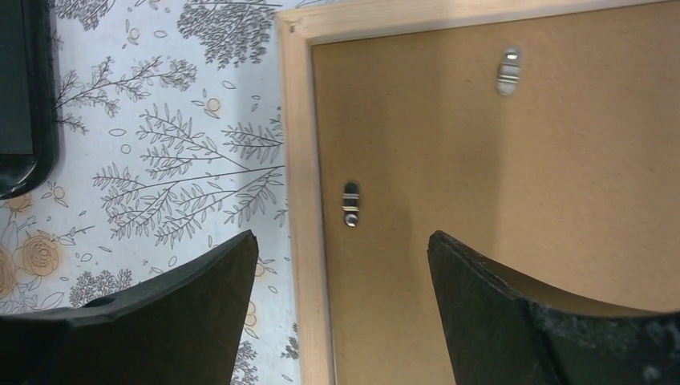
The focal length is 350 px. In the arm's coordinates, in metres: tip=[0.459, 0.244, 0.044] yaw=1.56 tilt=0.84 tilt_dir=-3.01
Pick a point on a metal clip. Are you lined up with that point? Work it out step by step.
Metal clip: at (508, 70)
Spot straight below the gripper: (351, 228)
Gap right in the image ≈ 0.076 m
Gap up in the image ≈ 0.078 m
Image right, in the arm's axes = (cos(yaw), sin(yaw)) = (cos(1.56), sin(1.56)) = (0.011, 1.000)
Image up, in the arm's axes = (-sin(yaw), cos(yaw)) = (-1.000, 0.011)
Move = gap right × image right + gap up × image up = 0.076 × (0.011, 1.000) + 0.078 × (-1.000, 0.011) = (-0.077, 0.077) m
New position = tip + move = (0.459, 0.244) + (-0.077, 0.077) = (0.382, 0.321) m
Length of the move = √((-0.077)² + 0.077²) = 0.109 m
Lined up (within 0.02 m)? 0.109 ≥ 0.02, so no
